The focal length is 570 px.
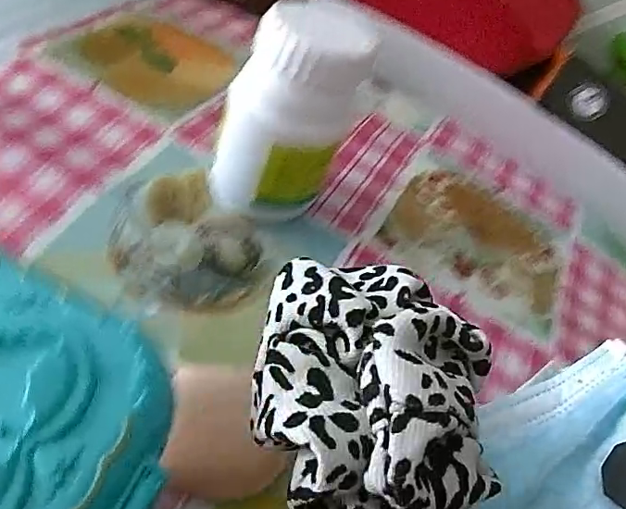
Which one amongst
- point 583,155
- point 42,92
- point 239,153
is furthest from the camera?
point 583,155

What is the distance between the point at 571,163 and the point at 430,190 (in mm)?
174

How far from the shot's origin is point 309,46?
0.713 feet

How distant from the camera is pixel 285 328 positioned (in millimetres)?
131

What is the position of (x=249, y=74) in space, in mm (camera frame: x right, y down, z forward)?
(-28, -80, 240)

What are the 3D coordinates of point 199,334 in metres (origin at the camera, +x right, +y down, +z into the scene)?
(-0.047, 0.031, 0.228)

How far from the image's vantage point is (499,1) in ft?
1.39

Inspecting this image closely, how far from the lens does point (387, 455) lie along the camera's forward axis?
0.10m

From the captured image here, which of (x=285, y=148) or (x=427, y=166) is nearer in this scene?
(x=285, y=148)

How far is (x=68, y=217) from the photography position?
248 millimetres

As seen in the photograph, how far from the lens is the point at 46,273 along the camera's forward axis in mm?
225

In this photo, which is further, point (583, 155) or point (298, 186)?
point (583, 155)

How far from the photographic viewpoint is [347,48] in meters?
0.22

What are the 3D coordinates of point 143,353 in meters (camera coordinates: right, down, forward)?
(-0.037, 0.020, 0.118)

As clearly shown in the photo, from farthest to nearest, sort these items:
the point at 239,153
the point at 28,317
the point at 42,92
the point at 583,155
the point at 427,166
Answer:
the point at 583,155 > the point at 427,166 > the point at 42,92 > the point at 239,153 > the point at 28,317

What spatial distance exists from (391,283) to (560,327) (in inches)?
8.40

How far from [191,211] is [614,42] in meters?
0.59

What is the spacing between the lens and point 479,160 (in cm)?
39.7

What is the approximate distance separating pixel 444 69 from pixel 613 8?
1.155 ft

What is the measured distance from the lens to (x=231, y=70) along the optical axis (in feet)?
1.23

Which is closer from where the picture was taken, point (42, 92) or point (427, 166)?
point (42, 92)

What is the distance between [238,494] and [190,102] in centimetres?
24.2

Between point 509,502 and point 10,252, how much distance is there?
21.9 centimetres
